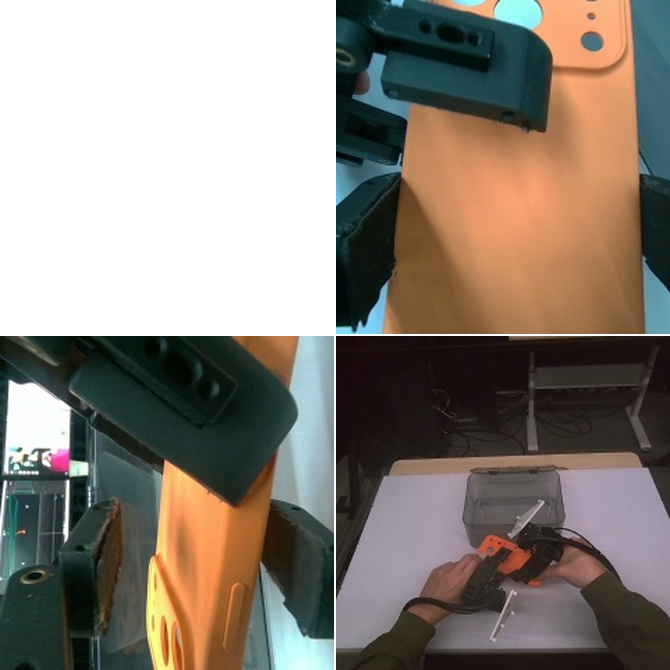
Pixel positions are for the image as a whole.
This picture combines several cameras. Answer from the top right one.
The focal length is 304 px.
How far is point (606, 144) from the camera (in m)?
0.083
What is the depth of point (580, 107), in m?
0.085
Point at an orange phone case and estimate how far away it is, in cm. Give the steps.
Position in the image: (520, 209)
Edges: (403, 167), (637, 167)
Size in the image = 637 − 403 = 234 px
Actual size ≈ 6.4 cm
Depth = focal length × actual size / size in the image = 304 × 6.4 / 234 = 8.3 cm
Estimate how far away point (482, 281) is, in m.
0.076
